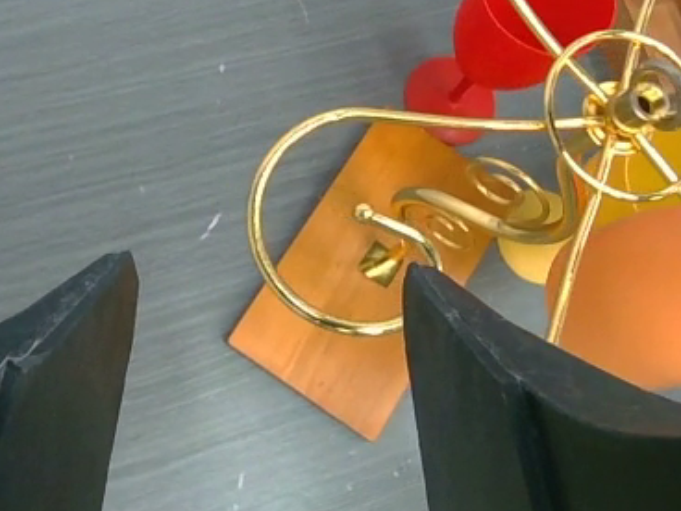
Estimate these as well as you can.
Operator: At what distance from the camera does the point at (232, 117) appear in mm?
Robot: 532 mm
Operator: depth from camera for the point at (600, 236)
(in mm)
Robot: 339 mm
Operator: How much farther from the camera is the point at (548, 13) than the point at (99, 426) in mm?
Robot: 349 mm
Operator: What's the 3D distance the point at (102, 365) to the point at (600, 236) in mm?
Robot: 270 mm
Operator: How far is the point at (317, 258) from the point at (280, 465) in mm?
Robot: 142 mm
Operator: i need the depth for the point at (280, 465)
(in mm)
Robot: 501 mm
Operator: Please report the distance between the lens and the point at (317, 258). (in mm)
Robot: 509 mm
